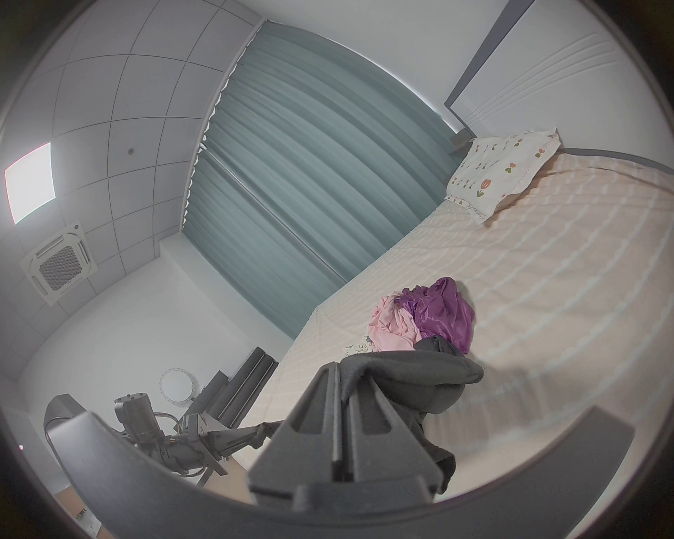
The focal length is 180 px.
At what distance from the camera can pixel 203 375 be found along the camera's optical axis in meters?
2.028

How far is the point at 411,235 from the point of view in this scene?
1.154 meters

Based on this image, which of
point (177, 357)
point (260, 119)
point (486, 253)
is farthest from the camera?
point (177, 357)

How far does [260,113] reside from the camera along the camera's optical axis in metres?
1.383

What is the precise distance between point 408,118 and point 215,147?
2.135 m

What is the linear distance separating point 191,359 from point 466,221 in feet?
10.973

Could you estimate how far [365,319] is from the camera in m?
0.797

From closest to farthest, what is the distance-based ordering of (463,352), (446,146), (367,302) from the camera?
(463,352), (367,302), (446,146)

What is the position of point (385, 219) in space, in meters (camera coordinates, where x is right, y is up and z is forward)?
(0.446, 0.453, 1.571)

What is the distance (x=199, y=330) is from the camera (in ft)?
7.695

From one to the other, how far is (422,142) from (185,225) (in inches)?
140.53

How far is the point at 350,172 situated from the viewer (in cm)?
146.5

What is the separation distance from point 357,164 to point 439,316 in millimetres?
1454

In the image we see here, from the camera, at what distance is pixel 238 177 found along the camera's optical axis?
1.797 m

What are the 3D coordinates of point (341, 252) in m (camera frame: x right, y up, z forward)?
(0.049, 0.180, 1.873)

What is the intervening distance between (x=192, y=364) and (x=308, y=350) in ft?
7.485

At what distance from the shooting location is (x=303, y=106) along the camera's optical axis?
1268 mm

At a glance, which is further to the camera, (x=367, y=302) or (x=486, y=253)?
(x=367, y=302)

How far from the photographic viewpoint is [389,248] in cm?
168.9

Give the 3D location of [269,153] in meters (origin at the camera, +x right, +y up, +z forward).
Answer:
(-0.666, 1.164, 1.569)

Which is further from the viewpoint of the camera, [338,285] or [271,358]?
[271,358]

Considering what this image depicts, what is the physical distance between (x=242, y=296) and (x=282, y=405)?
97.68 inches

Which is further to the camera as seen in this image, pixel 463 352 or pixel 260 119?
pixel 260 119
